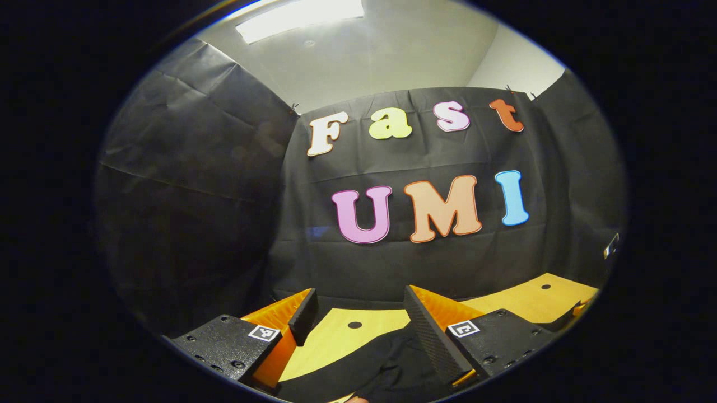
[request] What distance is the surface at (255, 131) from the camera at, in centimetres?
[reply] 66.9
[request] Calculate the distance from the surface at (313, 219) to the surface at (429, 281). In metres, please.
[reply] 0.624
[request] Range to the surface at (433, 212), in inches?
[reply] 26.2
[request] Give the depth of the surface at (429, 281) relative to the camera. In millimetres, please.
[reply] 634
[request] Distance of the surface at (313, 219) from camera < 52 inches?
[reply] Yes.
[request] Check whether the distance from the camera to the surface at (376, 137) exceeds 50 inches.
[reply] No.
